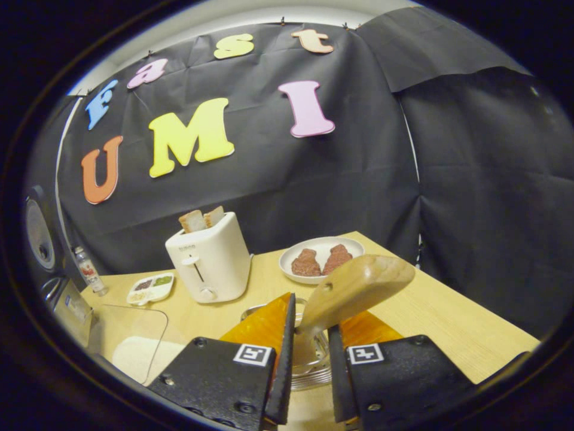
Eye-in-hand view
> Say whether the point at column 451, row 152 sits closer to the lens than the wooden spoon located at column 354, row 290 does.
No
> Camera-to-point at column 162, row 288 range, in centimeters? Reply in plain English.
Relative to the camera, the point at column 162, row 288 sits at a depth of 41 cm.
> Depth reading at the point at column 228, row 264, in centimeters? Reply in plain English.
The z-distance from the camera to the point at column 228, row 264 is 35 cm.
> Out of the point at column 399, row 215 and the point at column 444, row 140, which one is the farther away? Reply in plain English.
Comparing the point at column 399, row 215 with the point at column 444, row 140, the object at greater depth is the point at column 399, row 215.
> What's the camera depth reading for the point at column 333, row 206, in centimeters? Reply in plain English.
The range from the camera to the point at column 333, row 206 is 70 cm.
